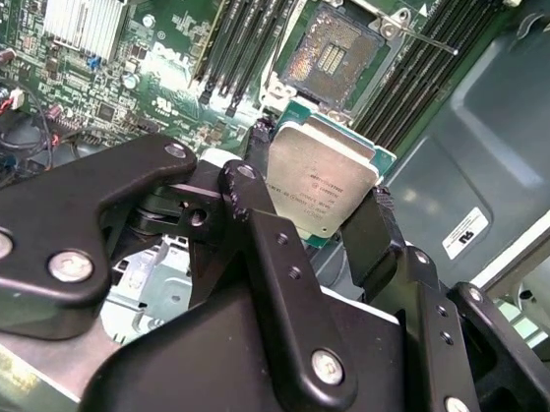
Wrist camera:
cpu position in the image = (320, 184)
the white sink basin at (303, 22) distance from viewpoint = no white sink basin in this image
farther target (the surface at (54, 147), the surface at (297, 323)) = the surface at (54, 147)
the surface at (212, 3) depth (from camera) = 0.25 m
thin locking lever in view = yep
